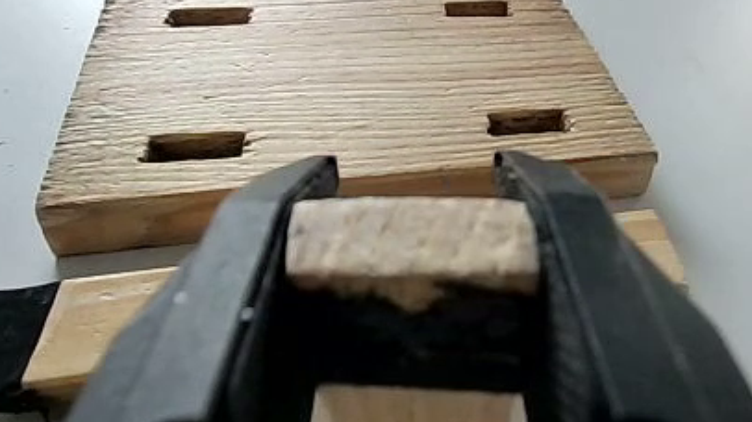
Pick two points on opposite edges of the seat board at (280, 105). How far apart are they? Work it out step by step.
True size ≈ 22.4 cm
Endpoints: (62, 129), (609, 71)
Apparent size = √((609 − 62)² + (129 − 71)²) = 550 px
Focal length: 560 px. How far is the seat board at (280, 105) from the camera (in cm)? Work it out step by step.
Depth = focal length × true size ÷ apparent size = 560 × 22.4 ÷ 550 = 22.8 cm
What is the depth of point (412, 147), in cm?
21.5
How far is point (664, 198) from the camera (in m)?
0.243
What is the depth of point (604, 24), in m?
0.330
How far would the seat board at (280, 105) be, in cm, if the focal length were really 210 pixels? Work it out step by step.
Depth = focal length × true size ÷ apparent size = 210 × 22.4 ÷ 550 = 8.6 cm
